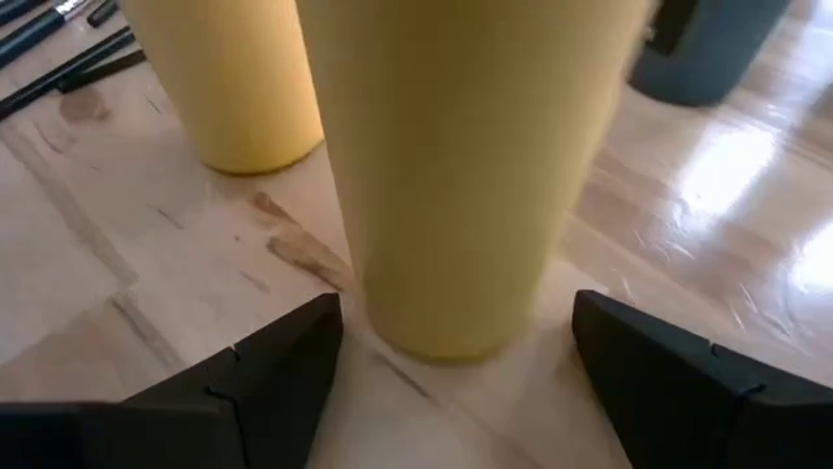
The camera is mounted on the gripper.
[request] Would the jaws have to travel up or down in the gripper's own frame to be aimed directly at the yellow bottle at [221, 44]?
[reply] Up.
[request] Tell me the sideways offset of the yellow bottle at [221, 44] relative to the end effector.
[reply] 6.3 centimeters left.
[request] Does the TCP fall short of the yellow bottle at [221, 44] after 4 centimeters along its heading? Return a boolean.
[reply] False
